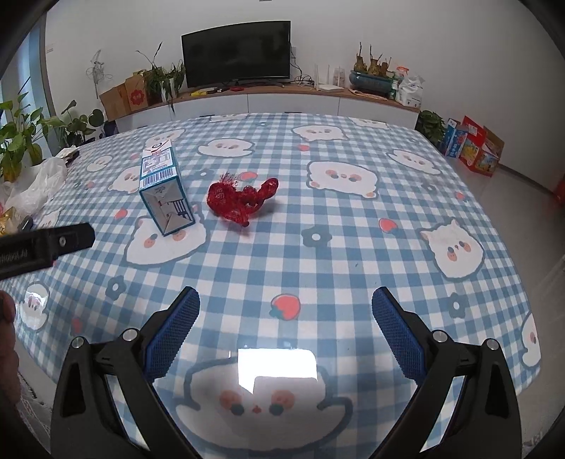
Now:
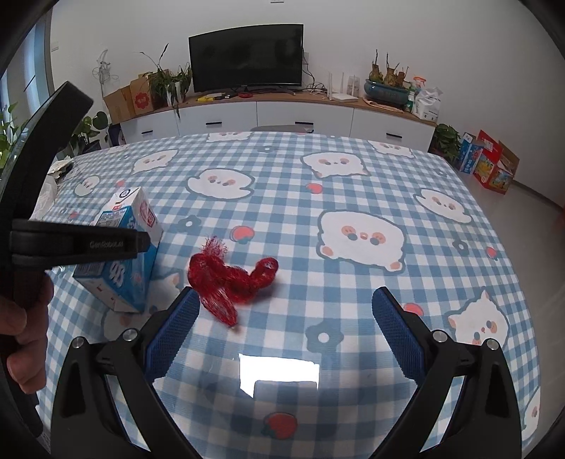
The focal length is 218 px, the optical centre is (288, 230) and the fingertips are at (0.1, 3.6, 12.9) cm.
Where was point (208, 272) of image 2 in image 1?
[224, 195]
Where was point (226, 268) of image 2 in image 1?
[237, 192]
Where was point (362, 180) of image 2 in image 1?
[342, 143]
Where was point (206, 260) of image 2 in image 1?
[222, 187]
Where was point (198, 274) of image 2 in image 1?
[216, 197]
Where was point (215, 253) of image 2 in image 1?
[229, 183]
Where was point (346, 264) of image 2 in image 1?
[330, 193]
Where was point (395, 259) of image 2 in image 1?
[370, 191]
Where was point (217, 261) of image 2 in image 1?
[231, 187]
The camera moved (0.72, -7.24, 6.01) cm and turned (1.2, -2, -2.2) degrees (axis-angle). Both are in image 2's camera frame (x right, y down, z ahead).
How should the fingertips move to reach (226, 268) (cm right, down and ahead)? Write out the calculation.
Same point in image 1: (237, 192)
Lens distortion: small
Without the rotation = (237, 192) rotated by (-1.2, 2, 2.2) degrees = (247, 195)
Parallax in y = 195 - 268 = -73 px
Pixels from centre = 195 - 230 = -35 px
Depth = (focal length × move down - pixels from centre × move ahead) / parallax = (218 × (-7.24) - (-35) × 6.01) / (-73) = (-1578.32 - (-210.35)) / (-73) = -1367.97 / (-73) = 18.7 cm
Right of the camera ≈ -5.5 cm
Down from the camera ≈ 3.4 cm
From the fingertips = (right, down, depth) - fingertips = (-5.5, 3.4, 18.7) - (0.1, 3.6, 12.9) = (-5.6, -0.2, 5.8) cm
Is that point where the fingertips would close? no
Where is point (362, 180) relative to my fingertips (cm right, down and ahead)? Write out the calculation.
Same point in image 1: (342, 143)
Lens distortion: too large to triangulate
Estimated depth ≈ 30.4 cm
Right of the camera ≈ 11.1 cm
Down from the camera ≈ -7.3 cm
From the fingertips = (right, down, depth) - fingertips = (11.1, -7.3, 30.4) - (0.1, 3.6, 12.9) = (11.0, -10.9, 17.5) cm
Is that point where the fingertips would close? no
